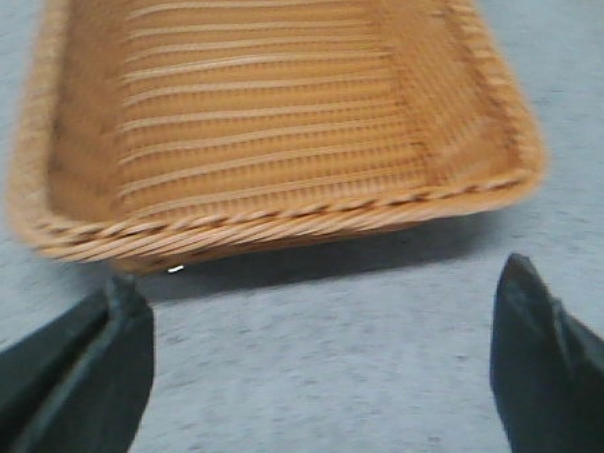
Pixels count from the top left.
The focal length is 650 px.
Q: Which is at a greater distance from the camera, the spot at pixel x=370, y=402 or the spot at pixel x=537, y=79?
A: The spot at pixel x=537, y=79.
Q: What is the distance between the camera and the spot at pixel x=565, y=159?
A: 38.9 cm.
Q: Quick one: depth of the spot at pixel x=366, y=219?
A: 27.7 cm.
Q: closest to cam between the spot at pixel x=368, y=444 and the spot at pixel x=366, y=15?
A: The spot at pixel x=368, y=444.
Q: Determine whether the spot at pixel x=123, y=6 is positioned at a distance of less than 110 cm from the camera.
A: Yep.
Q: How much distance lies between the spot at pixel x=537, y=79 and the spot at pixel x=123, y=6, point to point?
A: 28.6 cm.
